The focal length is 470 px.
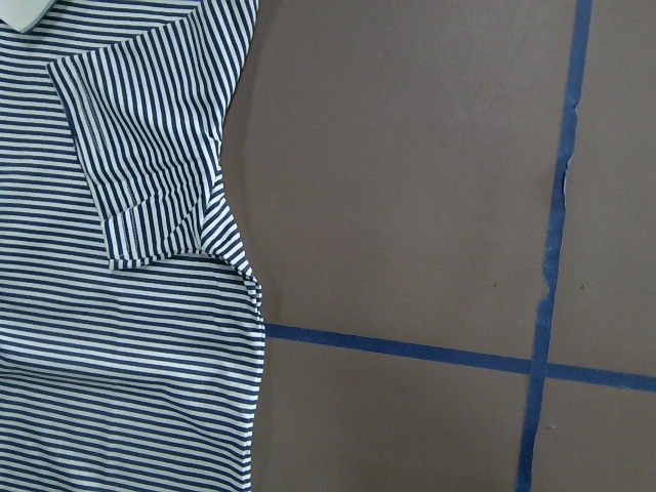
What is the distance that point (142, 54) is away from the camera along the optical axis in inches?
13.84

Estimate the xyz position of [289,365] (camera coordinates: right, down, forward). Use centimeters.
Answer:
(-2.8, 8.5, 33.5)

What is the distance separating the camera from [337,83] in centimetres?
33.6

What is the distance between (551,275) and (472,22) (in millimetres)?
180

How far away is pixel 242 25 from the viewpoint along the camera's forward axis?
34.1cm

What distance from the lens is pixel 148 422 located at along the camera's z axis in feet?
1.125

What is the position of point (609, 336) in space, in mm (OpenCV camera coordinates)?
(184, 60, 310)

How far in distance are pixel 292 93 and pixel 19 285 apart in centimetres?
24.9

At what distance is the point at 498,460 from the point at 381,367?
98 millimetres

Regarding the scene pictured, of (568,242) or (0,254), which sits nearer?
(568,242)

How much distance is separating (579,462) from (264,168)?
0.956ft

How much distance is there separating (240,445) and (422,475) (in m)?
0.127

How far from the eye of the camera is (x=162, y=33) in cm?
35.0

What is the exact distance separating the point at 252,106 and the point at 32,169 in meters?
0.176

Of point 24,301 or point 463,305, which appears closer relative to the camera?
point 463,305

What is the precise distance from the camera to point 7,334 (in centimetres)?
35.6

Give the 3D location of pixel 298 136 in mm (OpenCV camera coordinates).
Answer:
(-22, -77, 338)

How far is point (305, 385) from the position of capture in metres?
0.333

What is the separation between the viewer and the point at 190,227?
33.3cm

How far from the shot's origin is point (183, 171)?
33.6 centimetres

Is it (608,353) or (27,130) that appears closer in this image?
(608,353)
